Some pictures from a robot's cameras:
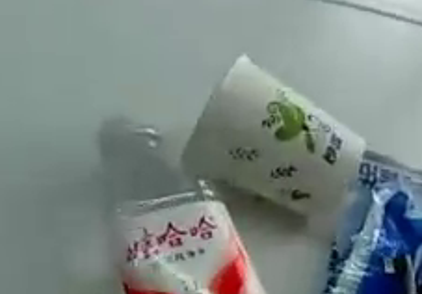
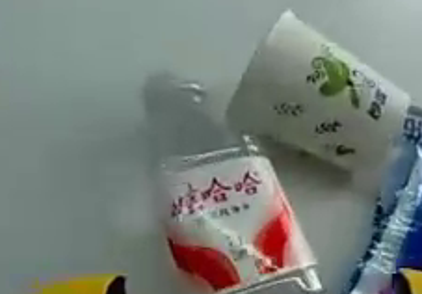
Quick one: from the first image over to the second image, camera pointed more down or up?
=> Down.
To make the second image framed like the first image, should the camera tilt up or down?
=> Up.
